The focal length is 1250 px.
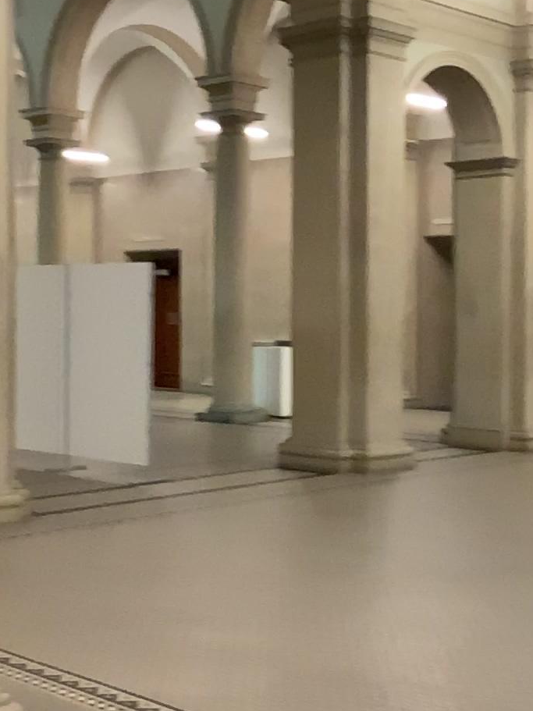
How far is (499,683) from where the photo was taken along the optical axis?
15.9 feet

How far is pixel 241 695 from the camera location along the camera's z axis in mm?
4721

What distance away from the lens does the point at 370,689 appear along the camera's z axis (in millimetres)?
4814

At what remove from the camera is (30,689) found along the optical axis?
15.5 feet
